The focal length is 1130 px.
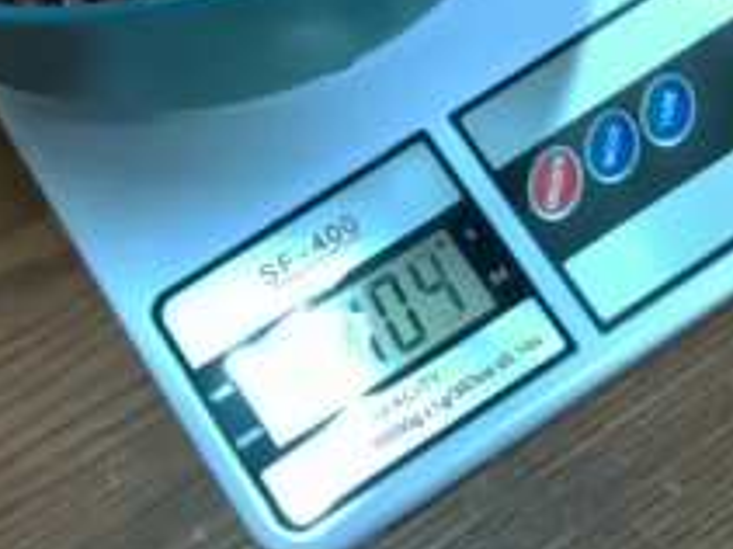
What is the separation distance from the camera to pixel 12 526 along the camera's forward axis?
0.780 feet

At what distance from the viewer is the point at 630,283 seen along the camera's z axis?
0.743ft

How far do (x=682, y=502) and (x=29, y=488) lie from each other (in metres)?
0.136

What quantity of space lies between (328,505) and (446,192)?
68 millimetres

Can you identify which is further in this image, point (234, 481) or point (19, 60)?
point (234, 481)

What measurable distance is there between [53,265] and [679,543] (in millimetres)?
149

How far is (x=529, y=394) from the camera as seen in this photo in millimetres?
221

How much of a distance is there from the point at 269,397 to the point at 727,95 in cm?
11.4

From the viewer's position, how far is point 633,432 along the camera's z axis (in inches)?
9.10

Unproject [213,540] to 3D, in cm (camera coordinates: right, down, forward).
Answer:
(-3.1, 5.5, 23.2)

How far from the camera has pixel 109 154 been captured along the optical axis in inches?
9.56

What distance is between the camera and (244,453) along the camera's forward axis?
8.71 inches

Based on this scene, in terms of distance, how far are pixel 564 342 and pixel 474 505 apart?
0.038m

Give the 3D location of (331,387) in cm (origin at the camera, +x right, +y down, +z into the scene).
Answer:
(-0.7, 2.3, 22.4)

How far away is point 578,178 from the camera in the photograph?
233 mm

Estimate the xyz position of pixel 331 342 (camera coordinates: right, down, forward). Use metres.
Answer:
(-0.007, 0.014, 0.226)

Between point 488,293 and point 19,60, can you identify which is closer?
point 19,60

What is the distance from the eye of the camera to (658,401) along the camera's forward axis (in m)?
0.233

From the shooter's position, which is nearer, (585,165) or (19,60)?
(19,60)

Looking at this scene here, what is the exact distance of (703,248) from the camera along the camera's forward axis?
0.747 ft

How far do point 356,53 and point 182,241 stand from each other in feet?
0.189
